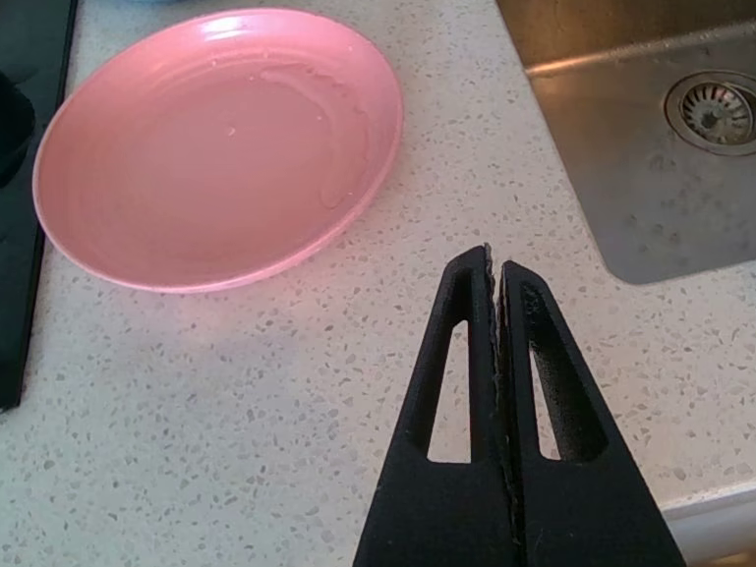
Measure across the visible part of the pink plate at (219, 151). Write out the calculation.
Physical size ≈ 19.8 cm
Edges: (43, 227), (395, 76)
Size in the image = √((395 - 43)² + (227 - 76)²) = 383 px
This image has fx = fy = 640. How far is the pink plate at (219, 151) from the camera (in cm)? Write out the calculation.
Distance = focal length × physical size / size in the image = 640 × 19.8 / 383 = 33.1 cm
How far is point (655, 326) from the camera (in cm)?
29.3
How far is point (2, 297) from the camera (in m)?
0.33
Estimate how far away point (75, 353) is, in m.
0.31
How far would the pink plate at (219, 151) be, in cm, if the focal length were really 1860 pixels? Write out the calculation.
Distance = focal length × physical size / size in the image = 1860 × 19.8 / 383 = 96.2 cm
